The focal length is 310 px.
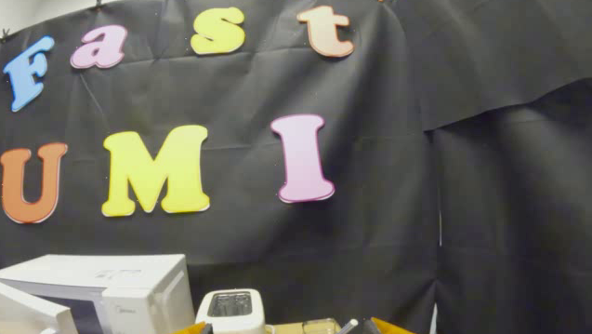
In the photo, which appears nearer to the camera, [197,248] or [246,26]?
[197,248]

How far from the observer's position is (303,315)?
2.682ft

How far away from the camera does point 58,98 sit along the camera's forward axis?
0.797 meters

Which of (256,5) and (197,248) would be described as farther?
(256,5)

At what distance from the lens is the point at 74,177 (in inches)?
30.69

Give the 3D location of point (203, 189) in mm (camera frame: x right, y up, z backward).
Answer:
(-278, -72, -865)

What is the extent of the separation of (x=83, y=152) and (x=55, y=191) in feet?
0.596

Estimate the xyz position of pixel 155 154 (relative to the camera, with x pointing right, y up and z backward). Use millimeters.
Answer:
(-437, 55, -860)

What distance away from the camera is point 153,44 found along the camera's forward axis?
3.043 ft

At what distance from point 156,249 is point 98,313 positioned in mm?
441

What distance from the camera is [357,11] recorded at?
107.5 centimetres

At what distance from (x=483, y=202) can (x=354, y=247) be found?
0.424 meters

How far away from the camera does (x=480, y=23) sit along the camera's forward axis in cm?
64.1

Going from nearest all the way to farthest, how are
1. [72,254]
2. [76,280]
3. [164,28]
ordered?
[76,280]
[72,254]
[164,28]

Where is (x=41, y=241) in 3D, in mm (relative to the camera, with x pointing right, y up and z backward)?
(-854, -243, -692)

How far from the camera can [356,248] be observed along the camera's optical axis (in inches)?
34.51

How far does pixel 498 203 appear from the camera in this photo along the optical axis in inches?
25.08

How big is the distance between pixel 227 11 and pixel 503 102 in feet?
3.296

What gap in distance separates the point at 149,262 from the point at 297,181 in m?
0.502

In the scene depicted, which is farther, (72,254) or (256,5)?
(256,5)

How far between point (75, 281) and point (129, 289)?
0.143 m

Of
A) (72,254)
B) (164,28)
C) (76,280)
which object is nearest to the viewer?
(76,280)

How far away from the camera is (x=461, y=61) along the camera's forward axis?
74.9 centimetres
